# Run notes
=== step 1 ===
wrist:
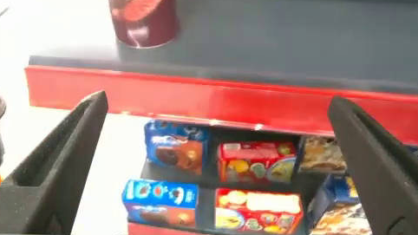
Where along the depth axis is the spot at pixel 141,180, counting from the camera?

roughly 19.2 inches

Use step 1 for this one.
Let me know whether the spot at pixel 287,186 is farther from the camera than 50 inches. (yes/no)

no

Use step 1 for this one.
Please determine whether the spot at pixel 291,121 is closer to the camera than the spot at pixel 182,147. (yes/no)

yes

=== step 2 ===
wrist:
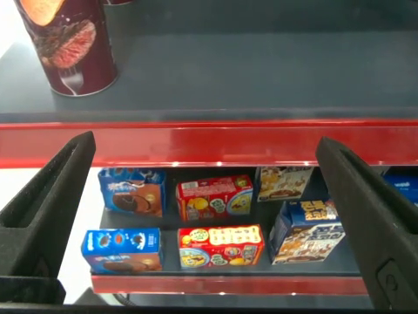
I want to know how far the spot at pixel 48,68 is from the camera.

roughly 8.8 inches

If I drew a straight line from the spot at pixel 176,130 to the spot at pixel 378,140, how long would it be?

roughly 6.7 inches

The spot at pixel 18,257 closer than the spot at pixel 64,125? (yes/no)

yes

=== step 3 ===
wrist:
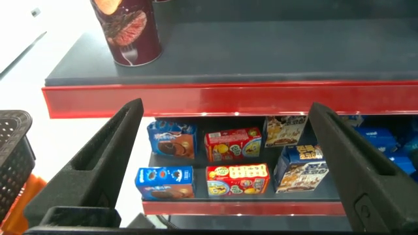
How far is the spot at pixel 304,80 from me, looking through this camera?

roughly 9.6 inches

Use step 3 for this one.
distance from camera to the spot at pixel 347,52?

roughly 10.6 inches

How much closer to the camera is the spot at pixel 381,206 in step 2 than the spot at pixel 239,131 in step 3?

18.3 inches

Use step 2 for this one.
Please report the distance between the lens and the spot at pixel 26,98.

roughly 9.2 inches

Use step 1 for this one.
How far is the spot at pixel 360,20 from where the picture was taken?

roughly 11.4 inches

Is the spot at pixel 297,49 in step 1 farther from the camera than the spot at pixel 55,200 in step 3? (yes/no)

yes

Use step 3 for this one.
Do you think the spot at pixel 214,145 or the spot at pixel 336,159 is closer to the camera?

the spot at pixel 336,159

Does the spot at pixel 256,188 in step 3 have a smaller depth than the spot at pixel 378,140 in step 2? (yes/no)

no

